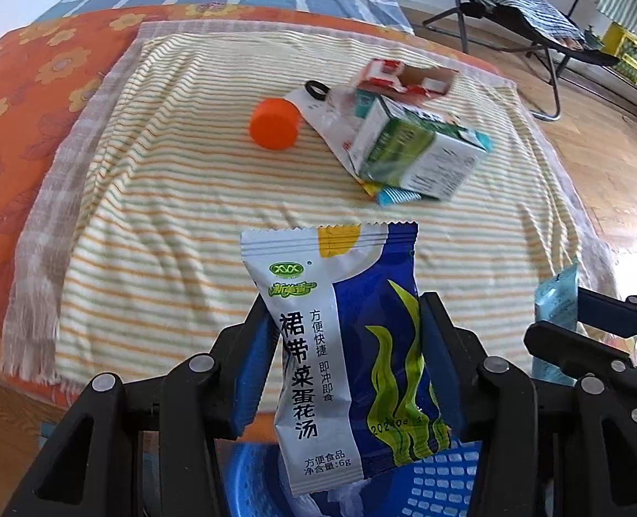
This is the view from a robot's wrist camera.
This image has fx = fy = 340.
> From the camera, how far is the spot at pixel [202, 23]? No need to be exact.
It's roughly 40 cm from the lens.
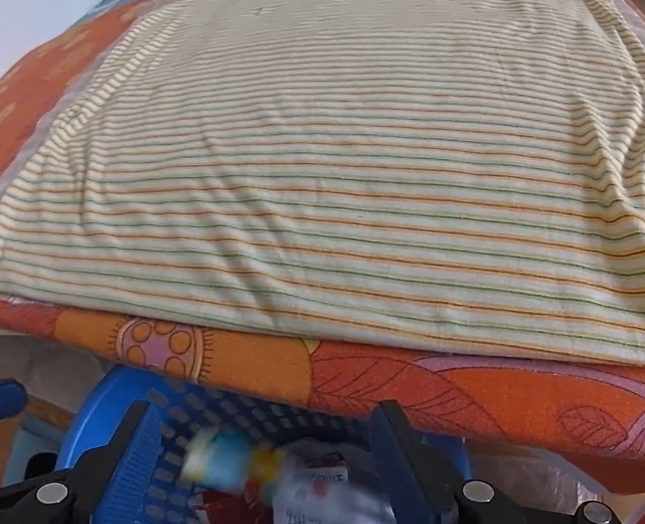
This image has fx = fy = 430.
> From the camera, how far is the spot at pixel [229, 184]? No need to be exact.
It's roughly 24 cm from the lens.
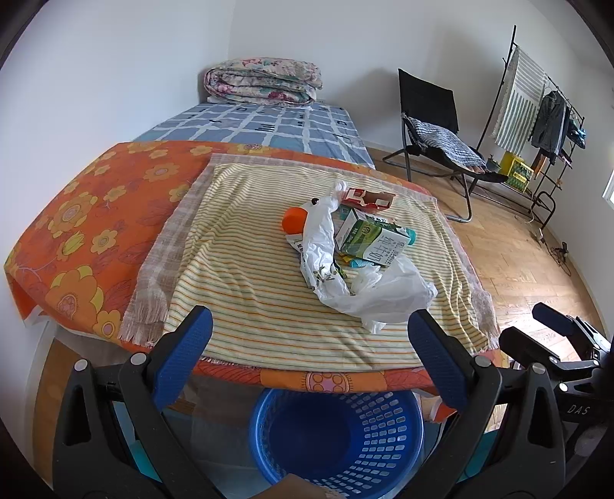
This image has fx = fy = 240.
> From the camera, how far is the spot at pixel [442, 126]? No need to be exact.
It's roughly 137 cm from the lens.
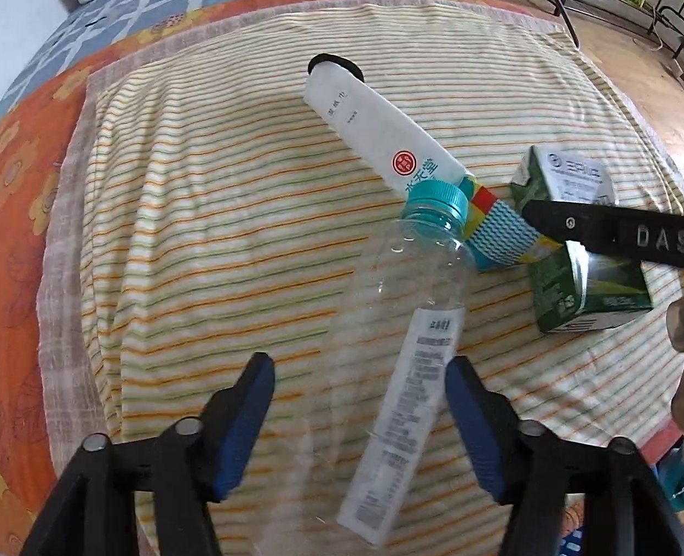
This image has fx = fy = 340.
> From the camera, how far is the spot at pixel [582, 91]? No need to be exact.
It's roughly 25 cm from the lens.
